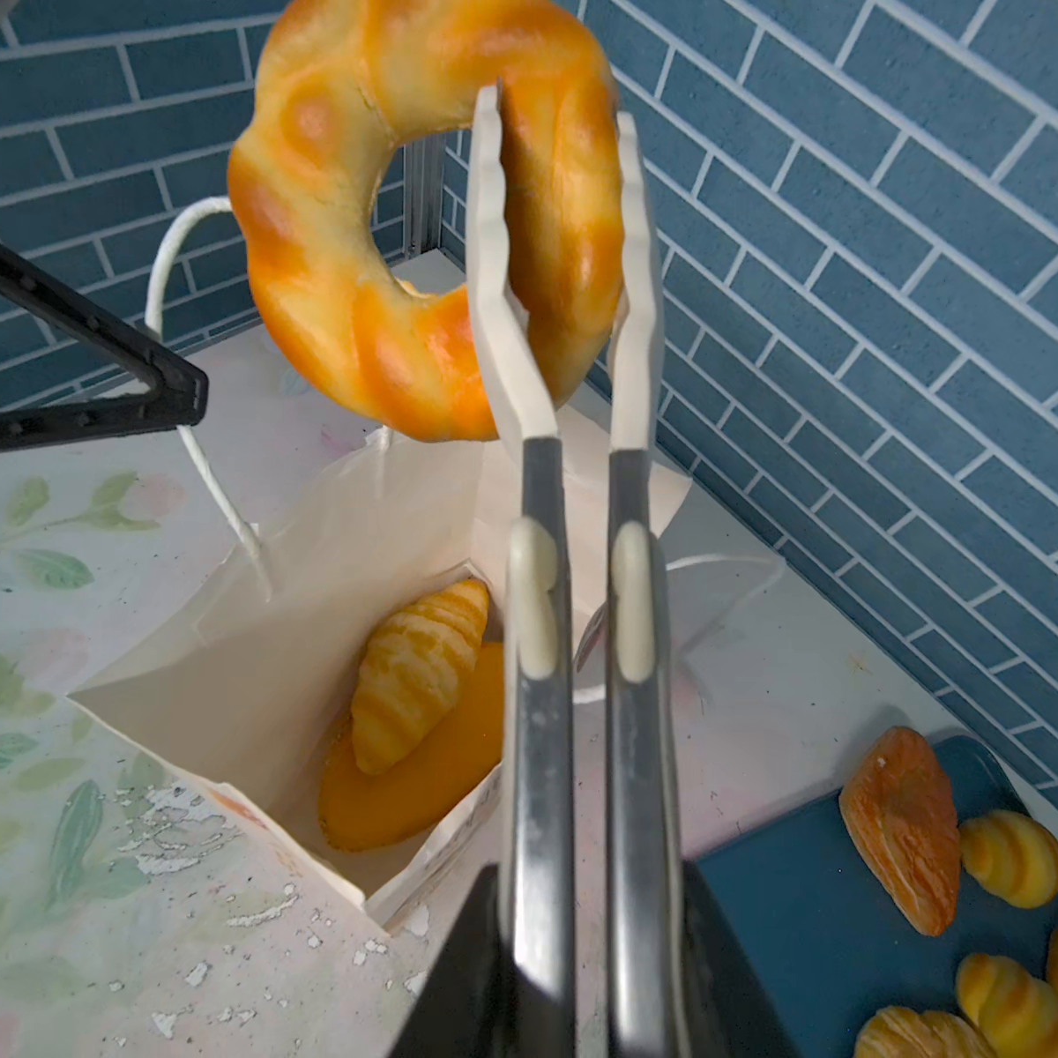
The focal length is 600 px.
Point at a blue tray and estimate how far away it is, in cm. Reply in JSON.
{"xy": [839, 960], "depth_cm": 45.8}
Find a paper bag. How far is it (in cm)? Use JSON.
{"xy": [227, 692], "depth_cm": 25.4}
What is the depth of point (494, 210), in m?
0.127
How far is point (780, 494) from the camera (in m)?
0.625
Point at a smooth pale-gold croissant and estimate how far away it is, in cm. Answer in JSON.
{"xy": [421, 648], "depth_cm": 37.3}
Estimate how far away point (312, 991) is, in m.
0.370
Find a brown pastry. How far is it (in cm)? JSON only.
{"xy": [897, 795], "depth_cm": 49.4}
